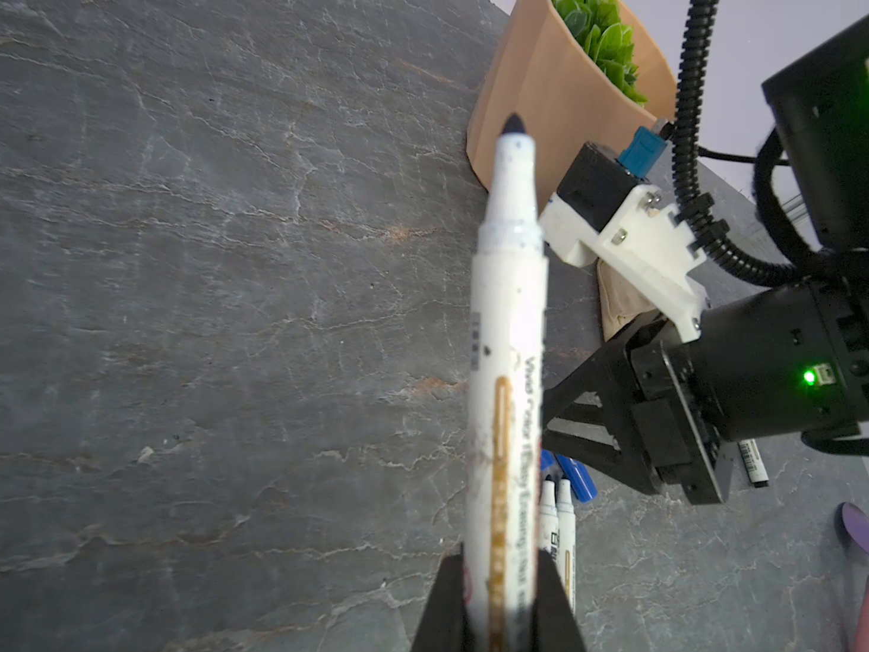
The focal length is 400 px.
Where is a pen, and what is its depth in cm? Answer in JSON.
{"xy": [505, 402], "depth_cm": 6.6}
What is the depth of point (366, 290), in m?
0.239
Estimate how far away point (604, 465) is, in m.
0.201
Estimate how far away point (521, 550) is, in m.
0.068
